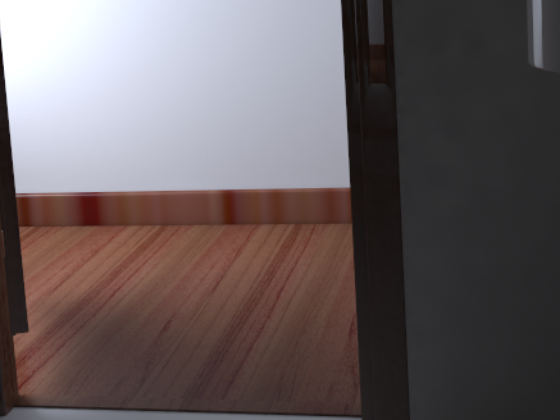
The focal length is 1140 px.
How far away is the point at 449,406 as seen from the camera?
1.96m

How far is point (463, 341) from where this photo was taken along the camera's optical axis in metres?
1.93

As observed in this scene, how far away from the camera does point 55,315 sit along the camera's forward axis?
2.78m

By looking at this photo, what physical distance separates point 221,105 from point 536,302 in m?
1.81

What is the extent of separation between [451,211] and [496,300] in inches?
6.5

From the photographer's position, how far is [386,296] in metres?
1.94

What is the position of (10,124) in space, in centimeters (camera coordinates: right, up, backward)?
(-88, 28, -367)

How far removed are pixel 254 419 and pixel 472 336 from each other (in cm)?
46

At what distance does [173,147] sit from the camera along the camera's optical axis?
3.60m

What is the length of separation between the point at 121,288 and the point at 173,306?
0.77 feet

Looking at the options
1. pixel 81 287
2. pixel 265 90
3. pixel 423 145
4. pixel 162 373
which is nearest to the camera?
pixel 423 145

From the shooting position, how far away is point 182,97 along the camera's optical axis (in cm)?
356

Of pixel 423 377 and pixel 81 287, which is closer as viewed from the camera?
pixel 423 377

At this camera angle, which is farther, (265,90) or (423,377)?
(265,90)

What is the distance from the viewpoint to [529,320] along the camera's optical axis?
1908 millimetres

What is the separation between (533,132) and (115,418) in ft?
3.10

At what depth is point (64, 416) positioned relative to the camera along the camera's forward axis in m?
2.18

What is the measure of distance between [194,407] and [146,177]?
5.08 ft

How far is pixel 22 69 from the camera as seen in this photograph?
11.9 feet

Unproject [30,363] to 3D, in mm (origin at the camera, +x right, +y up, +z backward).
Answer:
(-542, -332, -2466)

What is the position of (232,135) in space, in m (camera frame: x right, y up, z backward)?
(-0.15, 0.24, -3.56)

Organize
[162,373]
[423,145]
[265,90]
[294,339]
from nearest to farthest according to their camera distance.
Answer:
[423,145]
[162,373]
[294,339]
[265,90]

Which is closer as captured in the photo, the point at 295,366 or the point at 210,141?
the point at 295,366
